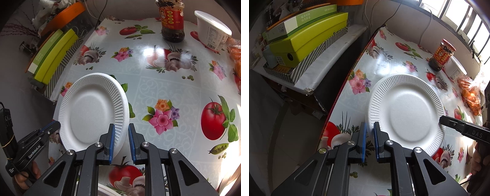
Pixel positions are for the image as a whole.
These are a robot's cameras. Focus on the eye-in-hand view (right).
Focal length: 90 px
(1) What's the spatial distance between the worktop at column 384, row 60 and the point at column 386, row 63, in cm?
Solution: 1.3cm.
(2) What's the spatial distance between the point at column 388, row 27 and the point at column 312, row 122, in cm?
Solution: 90.6cm.
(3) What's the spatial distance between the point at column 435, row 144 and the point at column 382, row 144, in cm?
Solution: 13.4cm.
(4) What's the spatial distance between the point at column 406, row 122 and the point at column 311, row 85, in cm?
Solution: 21.5cm.
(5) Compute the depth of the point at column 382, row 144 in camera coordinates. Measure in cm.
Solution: 7.6cm.
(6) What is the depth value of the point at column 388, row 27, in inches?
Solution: 14.8in.
